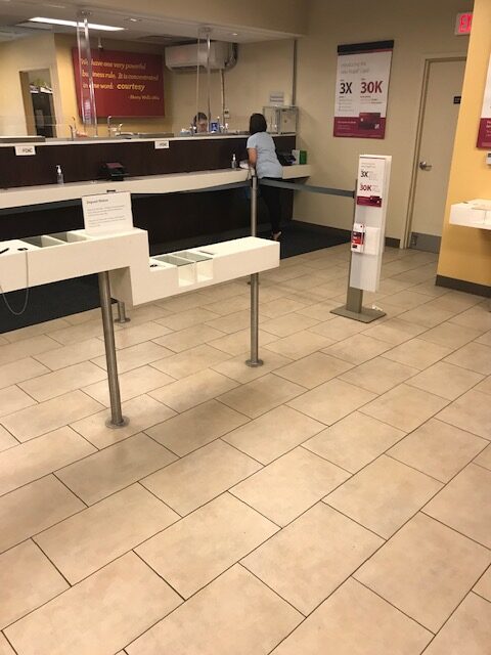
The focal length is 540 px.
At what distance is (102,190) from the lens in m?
5.21

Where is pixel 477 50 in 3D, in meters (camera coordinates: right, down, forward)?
(1.92, -2.29, 4.45)

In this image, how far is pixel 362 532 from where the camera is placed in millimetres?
2205

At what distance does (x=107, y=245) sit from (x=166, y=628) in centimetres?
160

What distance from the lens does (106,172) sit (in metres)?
5.39

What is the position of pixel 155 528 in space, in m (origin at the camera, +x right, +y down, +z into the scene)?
(-0.37, 0.83, 2.22)

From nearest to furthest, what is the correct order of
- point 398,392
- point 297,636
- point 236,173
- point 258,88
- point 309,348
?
point 297,636
point 398,392
point 309,348
point 236,173
point 258,88

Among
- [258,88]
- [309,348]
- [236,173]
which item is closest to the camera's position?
[309,348]

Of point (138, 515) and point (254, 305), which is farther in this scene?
point (254, 305)

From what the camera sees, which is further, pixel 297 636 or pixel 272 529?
pixel 272 529

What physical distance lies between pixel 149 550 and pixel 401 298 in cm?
359

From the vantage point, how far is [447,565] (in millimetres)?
2053

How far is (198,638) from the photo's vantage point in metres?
1.75

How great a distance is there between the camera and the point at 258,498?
2395mm

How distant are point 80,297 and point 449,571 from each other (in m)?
3.88

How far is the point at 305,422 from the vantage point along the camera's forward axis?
9.82 ft

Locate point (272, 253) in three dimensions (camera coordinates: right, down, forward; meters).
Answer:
(0.16, -0.45, 3.26)

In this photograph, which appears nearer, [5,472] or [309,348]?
[5,472]

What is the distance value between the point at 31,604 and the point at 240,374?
1.92m

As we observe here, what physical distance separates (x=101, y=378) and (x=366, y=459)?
175 cm

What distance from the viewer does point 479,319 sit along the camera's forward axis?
4453 millimetres

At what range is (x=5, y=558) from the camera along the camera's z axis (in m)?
2.07

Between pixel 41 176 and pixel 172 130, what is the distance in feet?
14.9
